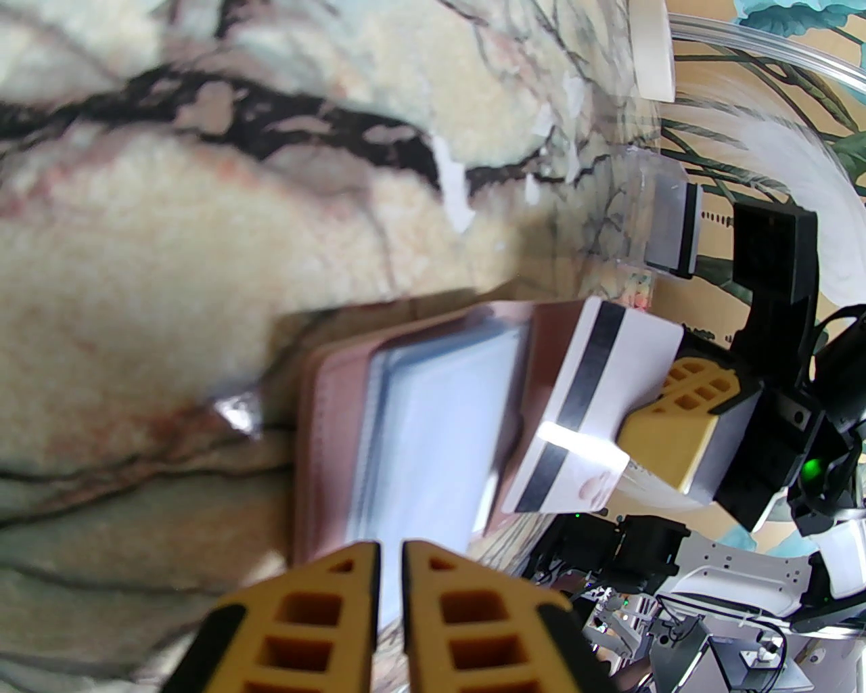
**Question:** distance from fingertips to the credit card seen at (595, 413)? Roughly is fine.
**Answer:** 10 centimeters.

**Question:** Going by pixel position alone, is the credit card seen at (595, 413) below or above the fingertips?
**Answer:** Above.

